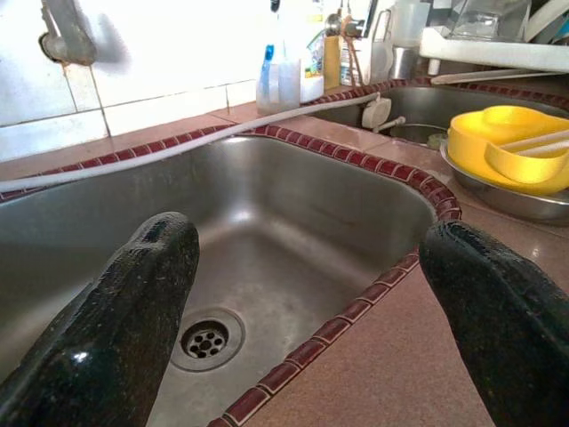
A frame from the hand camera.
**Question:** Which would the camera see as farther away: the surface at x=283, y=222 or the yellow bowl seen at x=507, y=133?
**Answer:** the surface at x=283, y=222

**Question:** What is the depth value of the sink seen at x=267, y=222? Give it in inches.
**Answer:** 21.2 inches

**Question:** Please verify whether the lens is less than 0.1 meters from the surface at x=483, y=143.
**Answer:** no

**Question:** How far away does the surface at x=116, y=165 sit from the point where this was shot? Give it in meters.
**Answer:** 0.401 meters

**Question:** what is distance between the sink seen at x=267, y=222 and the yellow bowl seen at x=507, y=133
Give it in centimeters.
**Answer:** 32.4 centimeters

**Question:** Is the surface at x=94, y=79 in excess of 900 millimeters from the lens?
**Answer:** no

